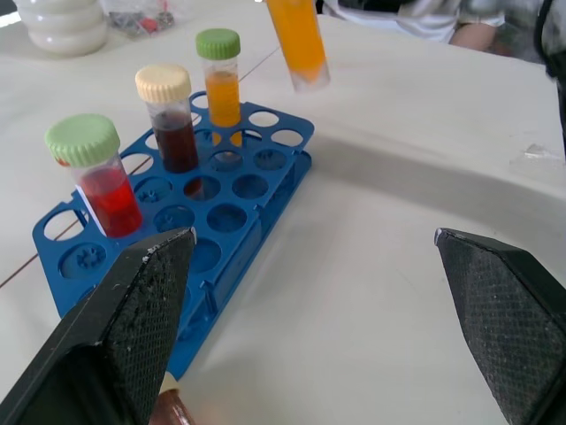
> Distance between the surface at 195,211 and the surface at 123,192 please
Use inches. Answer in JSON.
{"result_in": 2.0}
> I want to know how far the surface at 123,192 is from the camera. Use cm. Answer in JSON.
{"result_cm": 22.2}
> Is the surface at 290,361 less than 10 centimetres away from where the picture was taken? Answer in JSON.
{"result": false}
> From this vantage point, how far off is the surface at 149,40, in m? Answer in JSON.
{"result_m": 0.544}
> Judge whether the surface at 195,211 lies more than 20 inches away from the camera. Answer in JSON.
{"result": false}
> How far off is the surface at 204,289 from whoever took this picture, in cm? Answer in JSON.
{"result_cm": 21.6}
